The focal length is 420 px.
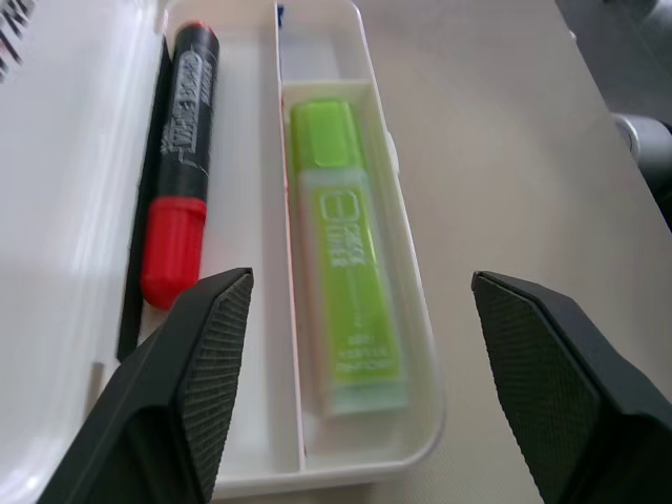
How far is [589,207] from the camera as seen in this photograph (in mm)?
181

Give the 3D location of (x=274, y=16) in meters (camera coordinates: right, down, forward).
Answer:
(-0.027, -0.107, 0.184)

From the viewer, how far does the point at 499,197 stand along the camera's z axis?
17.7 cm

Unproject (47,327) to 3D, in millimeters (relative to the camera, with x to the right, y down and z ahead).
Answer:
(-64, 16, 92)

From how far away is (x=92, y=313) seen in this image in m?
0.104

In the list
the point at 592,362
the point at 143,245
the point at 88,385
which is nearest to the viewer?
the point at 592,362

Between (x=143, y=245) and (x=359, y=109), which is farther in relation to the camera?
(x=359, y=109)

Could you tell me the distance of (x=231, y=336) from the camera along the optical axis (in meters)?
0.091

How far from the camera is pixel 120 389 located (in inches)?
2.42

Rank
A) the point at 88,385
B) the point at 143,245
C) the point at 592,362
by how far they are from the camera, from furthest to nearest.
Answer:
the point at 143,245 > the point at 88,385 > the point at 592,362

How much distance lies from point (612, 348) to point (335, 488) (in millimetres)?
82

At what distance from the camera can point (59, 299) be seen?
9.8cm

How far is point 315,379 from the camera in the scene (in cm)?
11.6

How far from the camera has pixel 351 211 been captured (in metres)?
0.129

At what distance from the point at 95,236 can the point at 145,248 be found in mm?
13

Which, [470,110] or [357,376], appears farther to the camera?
[470,110]

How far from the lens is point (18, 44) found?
100 millimetres

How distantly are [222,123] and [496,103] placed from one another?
0.135 meters

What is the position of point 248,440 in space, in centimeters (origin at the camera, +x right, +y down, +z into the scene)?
(-2.3, 5.0, 11.1)

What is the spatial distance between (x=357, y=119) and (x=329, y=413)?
105 millimetres

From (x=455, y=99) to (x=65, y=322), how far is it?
0.188 m

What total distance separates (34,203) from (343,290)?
7.9 cm

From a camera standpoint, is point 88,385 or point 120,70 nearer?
point 88,385
